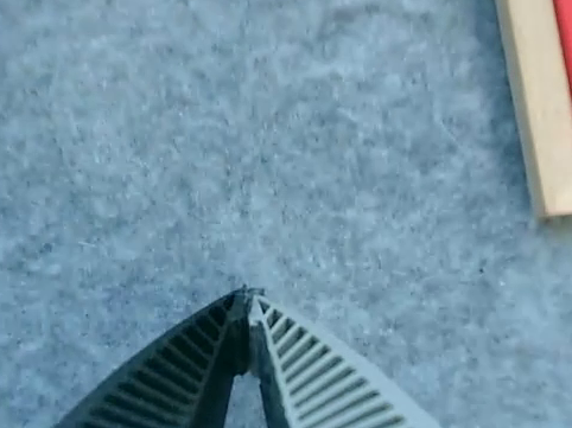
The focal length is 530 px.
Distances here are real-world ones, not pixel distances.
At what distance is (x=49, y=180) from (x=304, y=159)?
6.8 centimetres

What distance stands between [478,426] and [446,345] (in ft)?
0.063

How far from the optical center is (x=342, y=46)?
0.137 m

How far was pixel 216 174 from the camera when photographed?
0.136m

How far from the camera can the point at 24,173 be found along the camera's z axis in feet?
0.464

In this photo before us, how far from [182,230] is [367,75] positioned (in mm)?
61

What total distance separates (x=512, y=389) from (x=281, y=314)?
5.7 cm

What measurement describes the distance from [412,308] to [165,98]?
0.082m

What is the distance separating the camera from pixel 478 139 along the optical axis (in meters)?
0.131

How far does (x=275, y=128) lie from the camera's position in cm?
13.6

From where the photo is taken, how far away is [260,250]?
0.436 feet

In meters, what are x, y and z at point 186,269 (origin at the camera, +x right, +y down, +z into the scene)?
(-0.025, 0.014, 0.134)

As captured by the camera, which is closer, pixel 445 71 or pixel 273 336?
pixel 273 336

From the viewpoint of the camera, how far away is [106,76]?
0.142 meters

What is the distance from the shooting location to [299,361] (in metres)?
0.098

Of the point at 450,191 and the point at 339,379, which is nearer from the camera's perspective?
the point at 339,379

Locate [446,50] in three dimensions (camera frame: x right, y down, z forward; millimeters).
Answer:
(39, -40, 135)

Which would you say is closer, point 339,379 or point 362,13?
point 339,379

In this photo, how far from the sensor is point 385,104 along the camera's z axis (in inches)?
5.29

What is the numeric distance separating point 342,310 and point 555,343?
49mm

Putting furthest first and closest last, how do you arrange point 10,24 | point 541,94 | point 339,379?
point 10,24 > point 541,94 > point 339,379

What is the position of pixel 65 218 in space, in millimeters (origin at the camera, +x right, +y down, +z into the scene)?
(-58, 1, 139)

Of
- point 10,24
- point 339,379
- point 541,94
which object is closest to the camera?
point 339,379
